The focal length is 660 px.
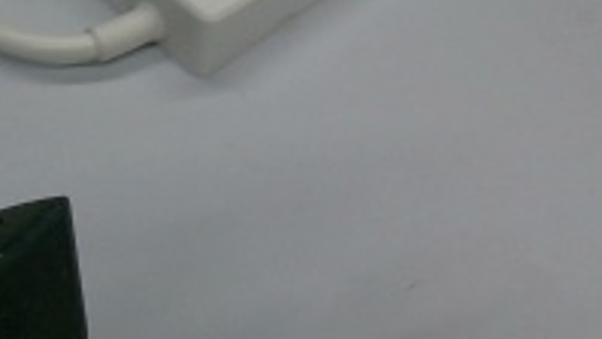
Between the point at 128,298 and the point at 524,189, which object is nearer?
the point at 128,298

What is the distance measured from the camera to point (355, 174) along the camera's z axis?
202 mm

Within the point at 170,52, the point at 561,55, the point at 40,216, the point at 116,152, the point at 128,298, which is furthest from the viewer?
the point at 561,55

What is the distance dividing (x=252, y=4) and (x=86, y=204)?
76mm

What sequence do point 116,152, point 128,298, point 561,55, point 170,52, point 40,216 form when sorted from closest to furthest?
point 40,216
point 128,298
point 116,152
point 170,52
point 561,55

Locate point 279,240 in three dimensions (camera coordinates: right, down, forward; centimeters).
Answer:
(-0.6, 2.0, 18.4)

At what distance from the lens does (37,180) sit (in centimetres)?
17.9

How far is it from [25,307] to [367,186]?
5.21 inches

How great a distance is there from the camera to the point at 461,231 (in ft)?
0.656

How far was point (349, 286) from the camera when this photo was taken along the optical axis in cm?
18.1

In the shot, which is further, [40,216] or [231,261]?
[231,261]

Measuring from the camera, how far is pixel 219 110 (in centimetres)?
20.4

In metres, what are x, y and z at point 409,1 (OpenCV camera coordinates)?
(0.042, -0.063, 0.252)

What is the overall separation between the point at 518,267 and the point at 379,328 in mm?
52

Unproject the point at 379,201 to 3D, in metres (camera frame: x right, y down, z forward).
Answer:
(0.024, 0.010, 0.199)

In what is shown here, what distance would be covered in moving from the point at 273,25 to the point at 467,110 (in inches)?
2.85

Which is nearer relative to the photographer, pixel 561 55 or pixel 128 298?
pixel 128 298

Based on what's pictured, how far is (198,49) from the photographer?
0.659ft

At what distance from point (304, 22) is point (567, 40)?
0.112m

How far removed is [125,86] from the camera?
0.201 metres

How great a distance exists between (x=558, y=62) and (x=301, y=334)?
0.514ft

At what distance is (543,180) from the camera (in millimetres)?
219

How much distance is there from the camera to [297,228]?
18.8cm
